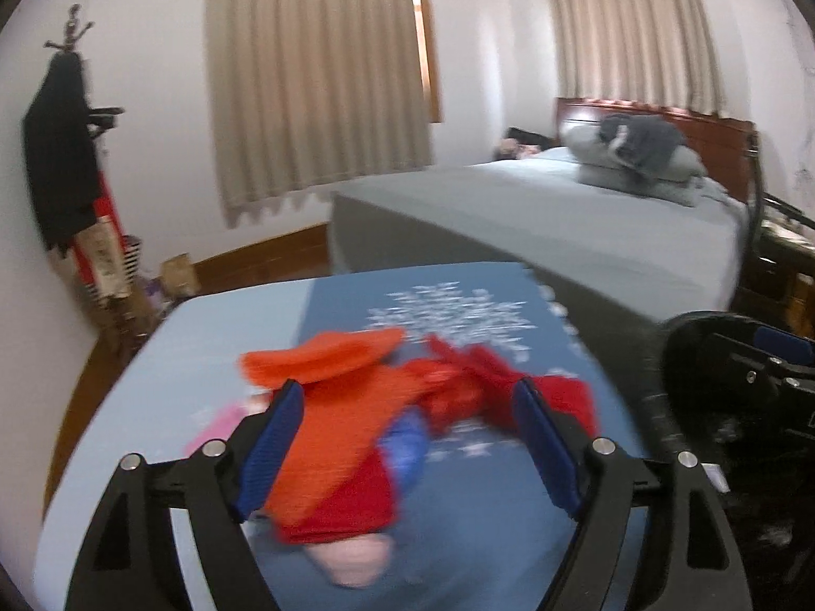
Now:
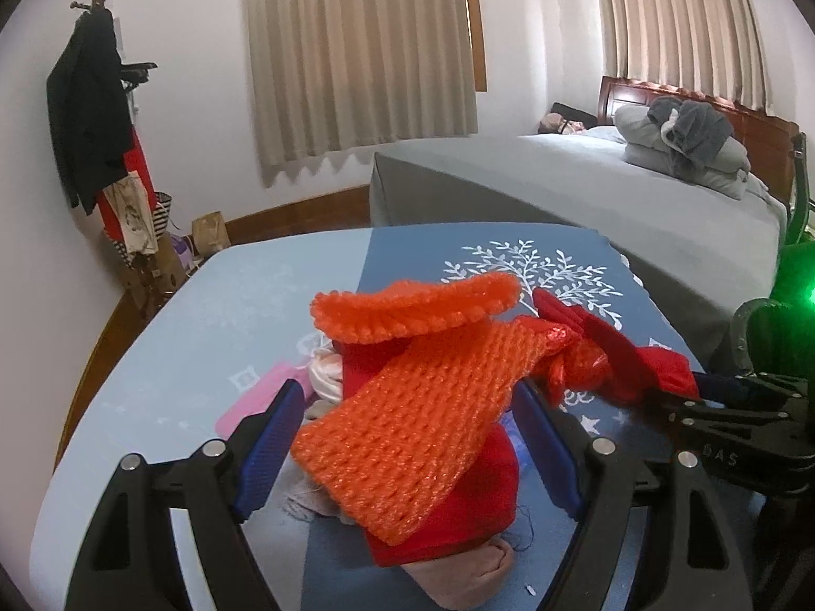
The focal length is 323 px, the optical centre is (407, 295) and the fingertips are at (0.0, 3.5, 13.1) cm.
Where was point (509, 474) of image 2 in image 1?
[382, 483]
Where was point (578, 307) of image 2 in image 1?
[479, 346]
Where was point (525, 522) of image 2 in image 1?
[410, 523]
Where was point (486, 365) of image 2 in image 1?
[369, 403]
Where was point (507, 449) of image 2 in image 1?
[382, 466]
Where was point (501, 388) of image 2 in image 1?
[380, 420]
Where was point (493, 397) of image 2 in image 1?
[372, 427]
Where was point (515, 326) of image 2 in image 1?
[399, 370]
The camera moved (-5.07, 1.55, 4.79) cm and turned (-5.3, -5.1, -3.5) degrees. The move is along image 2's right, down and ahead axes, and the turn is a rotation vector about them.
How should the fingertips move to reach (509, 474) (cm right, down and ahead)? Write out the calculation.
Match in image 1: (382, 483)
Lens distortion: too large to triangulate
Depth by eye ≈ 12.0 cm
Right of the camera ≈ 4.4 cm
Down from the camera ≈ 7.8 cm
From the fingertips = (right, down, depth) - fingertips = (4.4, 7.8, 12.0) - (0.0, 3.5, 13.1) = (4.4, 4.3, -1.1) cm
Is that point where the fingertips would close? no
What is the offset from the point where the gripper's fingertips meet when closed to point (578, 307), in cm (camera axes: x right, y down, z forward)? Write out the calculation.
Match in image 1: (479, 346)
Lens distortion: too large to triangulate
Depth by eye ≈ 19.5 cm
Right of the camera ≈ 11.5 cm
Down from the camera ≈ 0.8 cm
From the fingertips = (right, down, depth) - fingertips = (11.5, 0.8, 19.5) - (0.0, 3.5, 13.1) = (11.5, -2.7, 6.4) cm
Is that point where the fingertips would close? no
